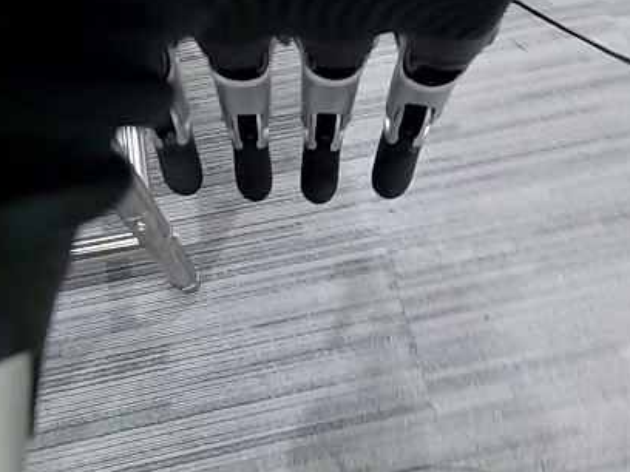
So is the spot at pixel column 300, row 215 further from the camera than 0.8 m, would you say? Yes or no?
no
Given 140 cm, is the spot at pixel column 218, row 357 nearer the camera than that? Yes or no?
yes
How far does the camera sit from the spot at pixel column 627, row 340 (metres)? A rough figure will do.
0.61 m
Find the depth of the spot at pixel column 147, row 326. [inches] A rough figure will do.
23 in
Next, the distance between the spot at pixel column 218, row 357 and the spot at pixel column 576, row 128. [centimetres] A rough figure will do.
58 cm
